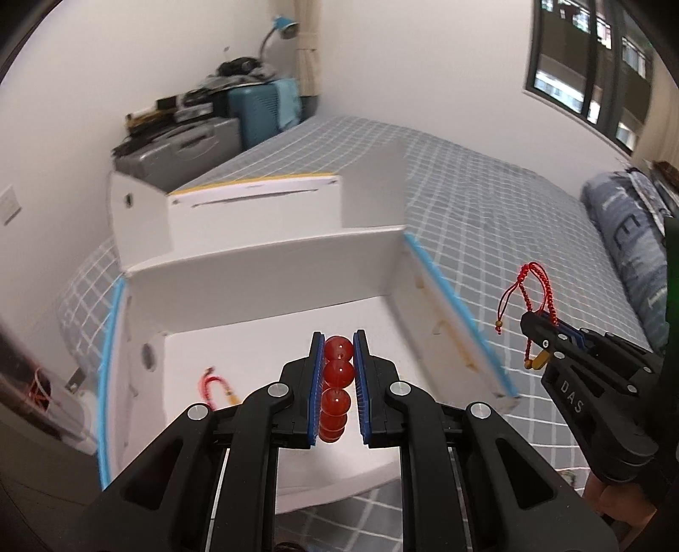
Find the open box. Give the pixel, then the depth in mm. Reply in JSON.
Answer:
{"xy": [263, 293], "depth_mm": 303}

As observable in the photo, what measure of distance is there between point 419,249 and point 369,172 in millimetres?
170

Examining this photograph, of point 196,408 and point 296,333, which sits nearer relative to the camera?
point 196,408

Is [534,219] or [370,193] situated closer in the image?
[370,193]

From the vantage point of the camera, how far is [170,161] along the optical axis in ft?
2.002

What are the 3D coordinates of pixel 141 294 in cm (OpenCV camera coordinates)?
(-22.2, 1.8, 23.5)

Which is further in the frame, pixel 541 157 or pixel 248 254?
pixel 541 157

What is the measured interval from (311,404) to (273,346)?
0.251m

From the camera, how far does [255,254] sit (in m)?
0.260

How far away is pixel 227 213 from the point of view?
440 millimetres

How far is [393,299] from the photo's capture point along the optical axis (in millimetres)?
363

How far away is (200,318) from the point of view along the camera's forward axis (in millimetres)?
296

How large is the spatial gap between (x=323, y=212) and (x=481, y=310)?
34.1 centimetres

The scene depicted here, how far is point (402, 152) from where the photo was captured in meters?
0.292

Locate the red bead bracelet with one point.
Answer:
(338, 374)

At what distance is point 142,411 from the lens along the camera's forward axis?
179 mm

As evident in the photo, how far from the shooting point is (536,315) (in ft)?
0.488

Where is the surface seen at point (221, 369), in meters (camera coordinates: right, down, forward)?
(-0.138, 0.108, 0.277)

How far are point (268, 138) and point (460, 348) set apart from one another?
3.522ft
